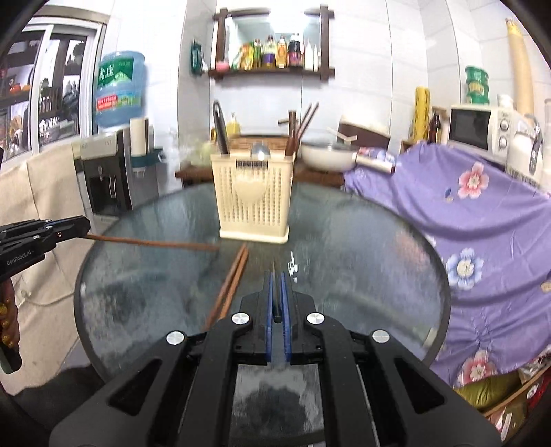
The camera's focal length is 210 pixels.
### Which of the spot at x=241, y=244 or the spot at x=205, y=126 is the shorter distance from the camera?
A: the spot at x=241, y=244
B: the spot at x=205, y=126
A

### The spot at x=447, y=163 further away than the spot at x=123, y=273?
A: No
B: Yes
B

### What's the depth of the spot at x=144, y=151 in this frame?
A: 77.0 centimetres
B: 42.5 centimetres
A

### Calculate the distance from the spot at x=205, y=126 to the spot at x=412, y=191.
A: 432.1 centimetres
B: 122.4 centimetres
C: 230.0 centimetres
B

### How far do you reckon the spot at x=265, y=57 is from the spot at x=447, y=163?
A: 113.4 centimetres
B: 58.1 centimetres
A

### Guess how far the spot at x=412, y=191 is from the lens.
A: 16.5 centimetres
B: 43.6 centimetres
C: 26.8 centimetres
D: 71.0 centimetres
D

